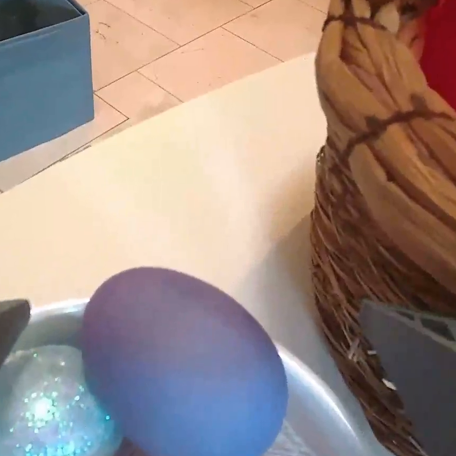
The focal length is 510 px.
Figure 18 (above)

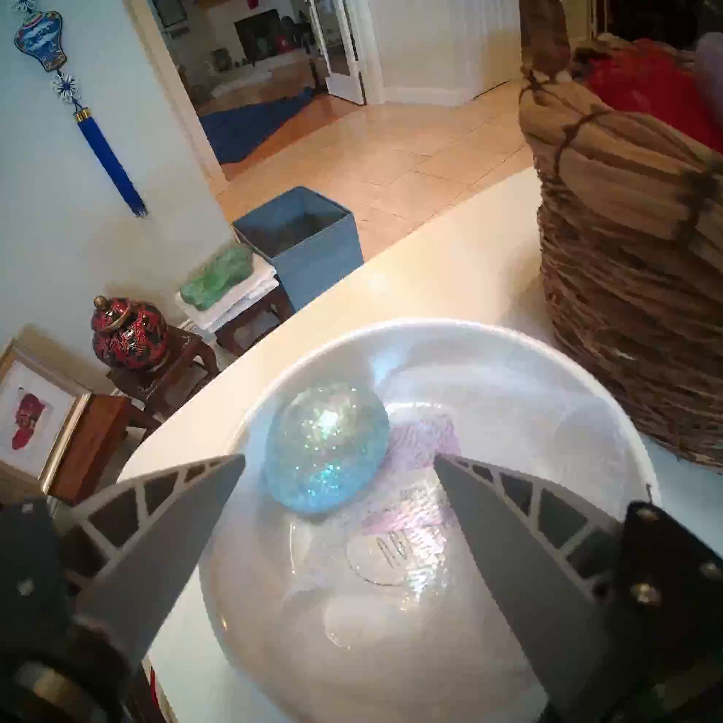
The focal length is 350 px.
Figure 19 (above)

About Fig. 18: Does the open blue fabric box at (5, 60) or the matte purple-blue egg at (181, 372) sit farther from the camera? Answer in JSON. {"answer": "open blue fabric box"}
